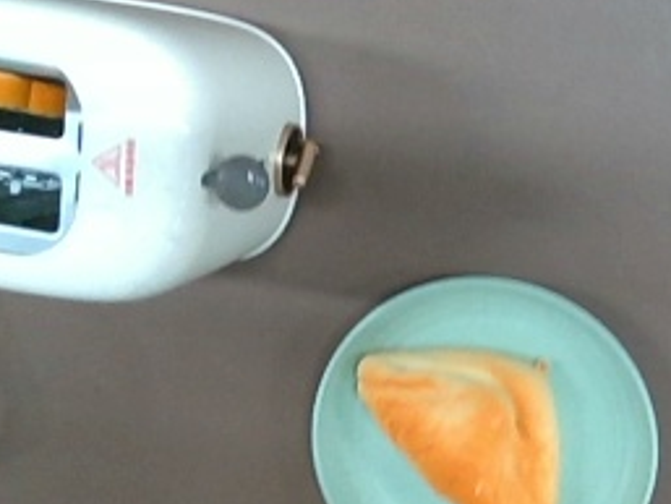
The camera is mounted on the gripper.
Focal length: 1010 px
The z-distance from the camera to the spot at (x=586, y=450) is 56.1 cm.
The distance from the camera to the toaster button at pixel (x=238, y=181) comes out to 44.4 cm.
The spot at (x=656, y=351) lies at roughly 54.9 cm from the camera.
